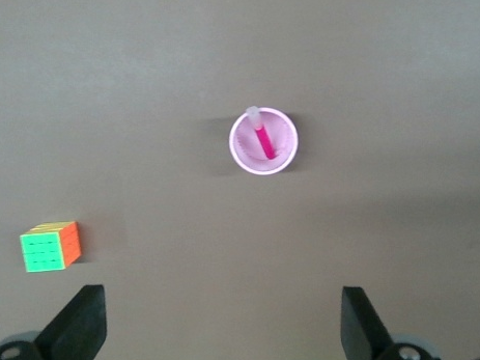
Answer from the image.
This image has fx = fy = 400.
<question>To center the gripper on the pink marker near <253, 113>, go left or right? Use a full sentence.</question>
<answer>From the hand's current position, the pink marker near <253, 113> is to the right.</answer>
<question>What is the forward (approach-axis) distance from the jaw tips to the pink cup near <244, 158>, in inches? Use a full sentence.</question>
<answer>The pink cup near <244, 158> lies ahead of the gripper tips, along the gripper axis, by 16.7 in.</answer>
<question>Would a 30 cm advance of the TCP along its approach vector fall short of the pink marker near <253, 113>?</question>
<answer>Yes</answer>
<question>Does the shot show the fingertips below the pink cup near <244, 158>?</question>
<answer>Yes.</answer>
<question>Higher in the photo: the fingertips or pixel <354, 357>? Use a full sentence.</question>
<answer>The fingertips are higher in the photo.</answer>
